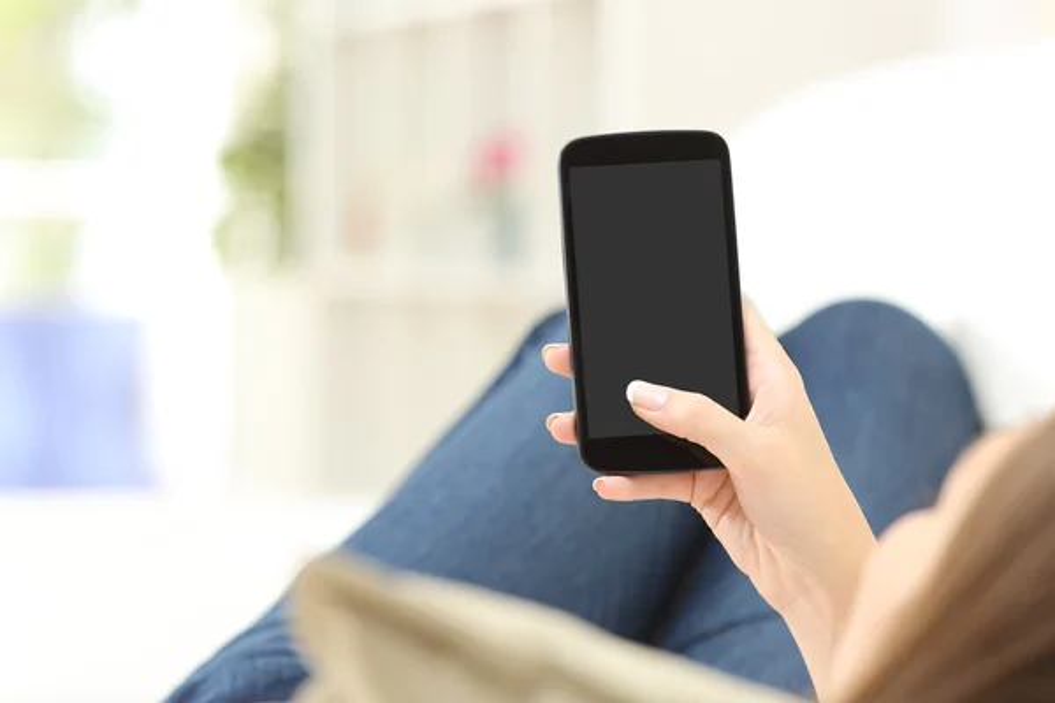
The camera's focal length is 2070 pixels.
Find the distance between the black smartphone at (649,290) and the camera.
I'd estimate 825 millimetres.

Let me know the length of the black smartphone at (649,290).
Estimated 135 millimetres.

Tell me if the black smartphone at (649,290) would slide into a 30 millimetres opening without touching the sides.
Nope.

